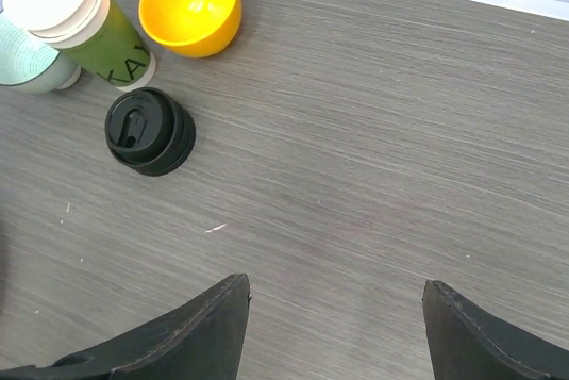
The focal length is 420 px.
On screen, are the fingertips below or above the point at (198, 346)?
above
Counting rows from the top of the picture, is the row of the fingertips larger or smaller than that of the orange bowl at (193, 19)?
larger
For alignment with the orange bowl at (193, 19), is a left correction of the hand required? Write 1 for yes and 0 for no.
1
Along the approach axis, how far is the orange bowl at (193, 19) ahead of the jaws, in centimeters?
40.8
